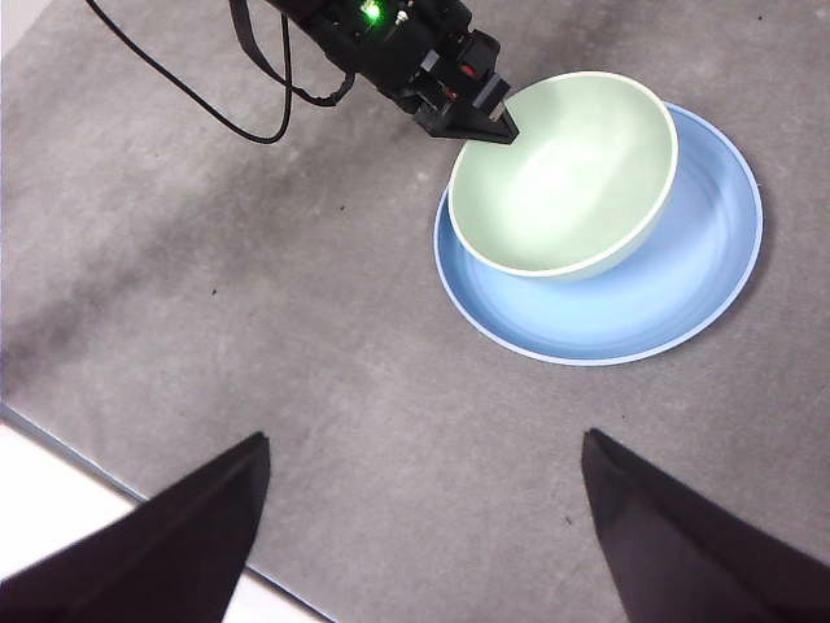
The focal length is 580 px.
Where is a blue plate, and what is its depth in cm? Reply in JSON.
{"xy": [638, 310], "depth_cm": 36.1}
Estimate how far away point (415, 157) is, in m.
0.466
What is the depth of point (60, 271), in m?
0.526
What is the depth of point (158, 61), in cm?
62.0
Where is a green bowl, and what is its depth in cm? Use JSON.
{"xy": [558, 204], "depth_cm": 39.5}
